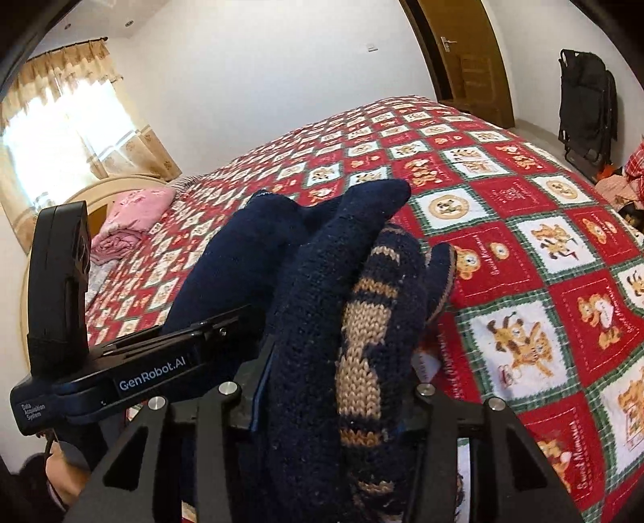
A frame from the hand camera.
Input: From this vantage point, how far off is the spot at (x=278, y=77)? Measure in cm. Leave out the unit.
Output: 157.2
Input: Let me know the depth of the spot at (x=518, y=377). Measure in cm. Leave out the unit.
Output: 12.6
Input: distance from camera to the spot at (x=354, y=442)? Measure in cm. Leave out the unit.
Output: 6.3
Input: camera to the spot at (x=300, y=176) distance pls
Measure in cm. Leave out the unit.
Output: 54.5
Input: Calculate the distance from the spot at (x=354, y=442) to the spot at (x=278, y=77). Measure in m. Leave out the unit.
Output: 2.339
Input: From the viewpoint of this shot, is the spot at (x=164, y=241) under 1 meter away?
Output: Yes
